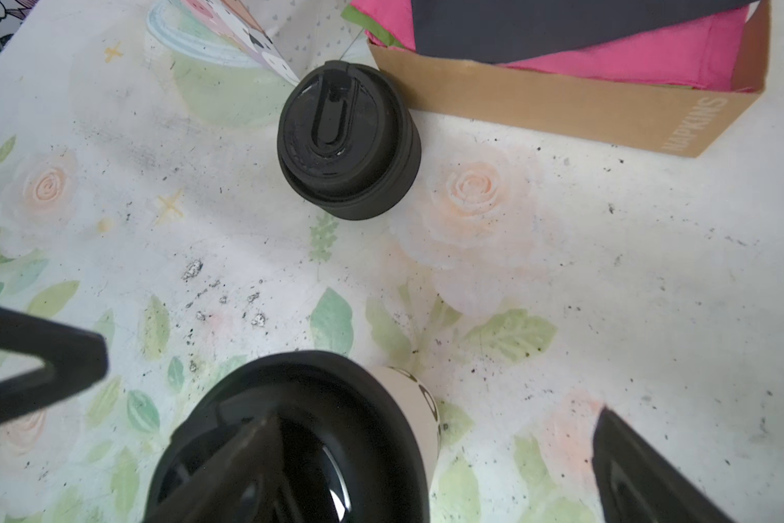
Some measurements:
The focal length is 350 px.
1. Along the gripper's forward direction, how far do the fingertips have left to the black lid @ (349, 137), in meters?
0.140 meters forward.
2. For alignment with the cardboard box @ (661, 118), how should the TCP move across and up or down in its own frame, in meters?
You'd move 0.118 meters to the right and 0.054 meters up.
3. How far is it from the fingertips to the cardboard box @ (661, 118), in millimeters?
roughly 183 millimeters
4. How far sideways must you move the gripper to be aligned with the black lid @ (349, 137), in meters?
Just about 0.054 meters to the left.
